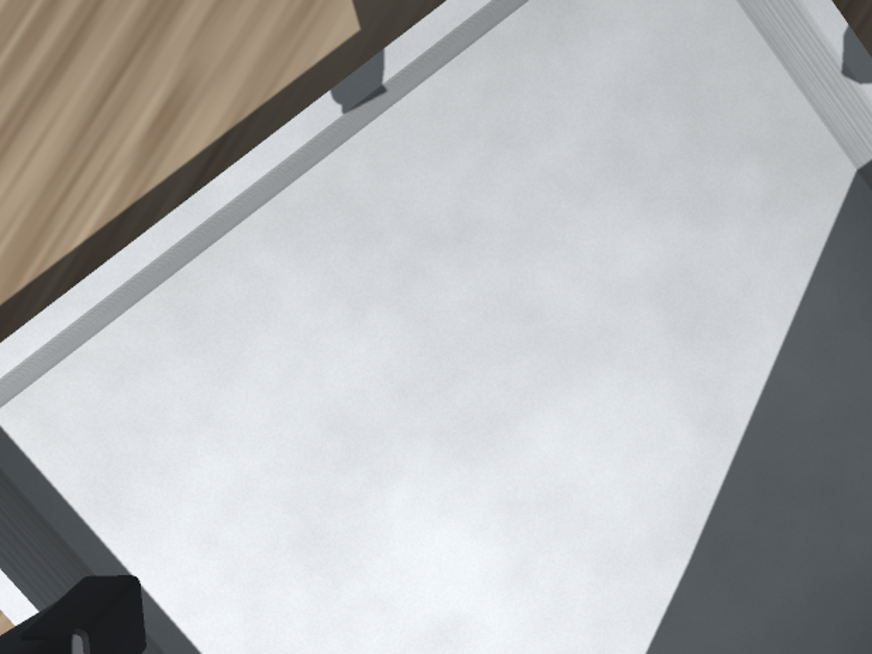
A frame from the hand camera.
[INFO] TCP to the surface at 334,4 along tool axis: 18 cm
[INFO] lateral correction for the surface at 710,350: 7 cm right
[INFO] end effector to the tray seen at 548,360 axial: 17 cm
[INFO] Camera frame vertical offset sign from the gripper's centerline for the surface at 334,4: up
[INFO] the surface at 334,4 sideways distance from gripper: 6 cm left
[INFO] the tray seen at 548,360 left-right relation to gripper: right
